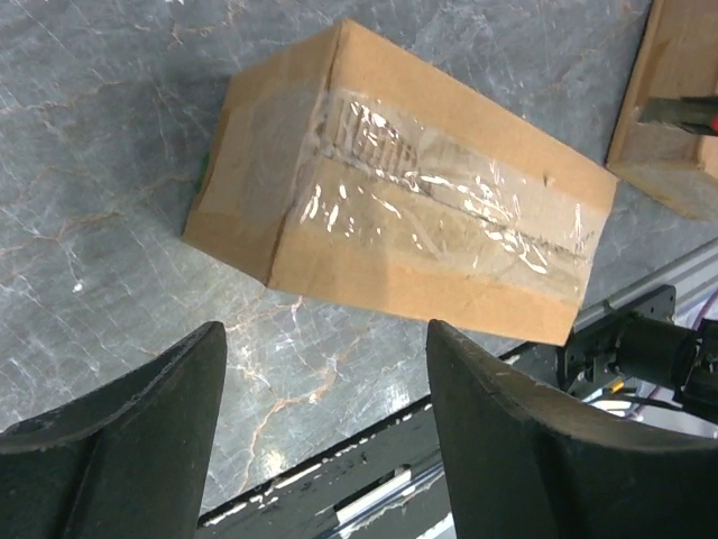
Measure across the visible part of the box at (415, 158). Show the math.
Real size ≈ 9.2 cm
Endpoints: (370, 307), (442, 74)
Size in pixels = √((442 − 370)² + (307 − 74)²) = 244 px
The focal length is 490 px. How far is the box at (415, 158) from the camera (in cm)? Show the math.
Depth = focal length × real size ÷ size in pixels = 490 × 9.2 ÷ 244 = 18.5 cm
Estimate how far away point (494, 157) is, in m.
0.203
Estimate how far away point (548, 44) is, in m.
0.379
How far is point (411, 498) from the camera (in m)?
0.389
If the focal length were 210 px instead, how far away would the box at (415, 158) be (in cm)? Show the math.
Depth = focal length × real size ÷ size in pixels = 210 × 9.2 ÷ 244 = 7.9 cm
